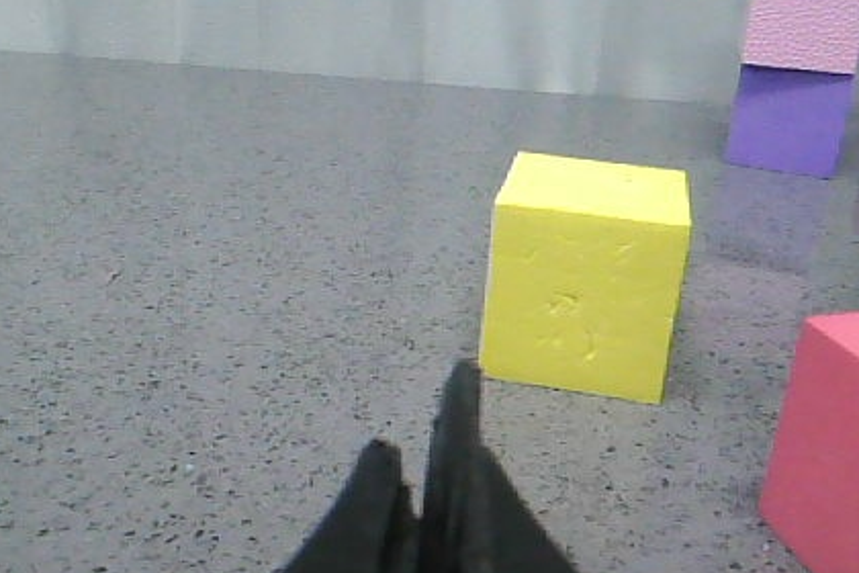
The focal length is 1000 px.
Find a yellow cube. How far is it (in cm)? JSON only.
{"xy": [588, 236], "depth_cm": 30.6}
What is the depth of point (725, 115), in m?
0.71
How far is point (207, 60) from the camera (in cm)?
74.9
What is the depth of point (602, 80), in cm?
74.5
